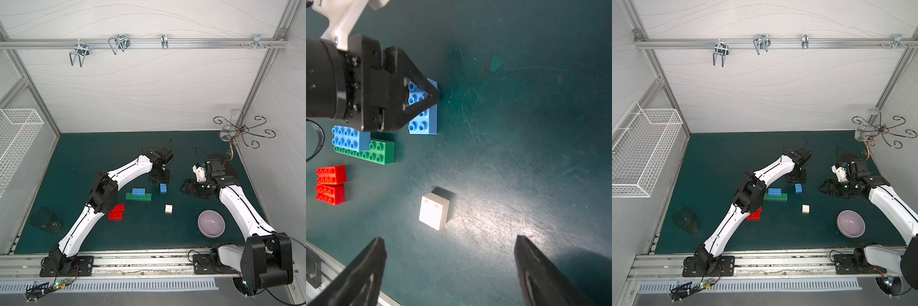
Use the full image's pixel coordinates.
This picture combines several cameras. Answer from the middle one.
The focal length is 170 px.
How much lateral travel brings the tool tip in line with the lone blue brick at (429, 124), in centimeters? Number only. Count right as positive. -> -1.8
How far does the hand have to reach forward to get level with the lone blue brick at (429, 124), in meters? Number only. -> 0.148
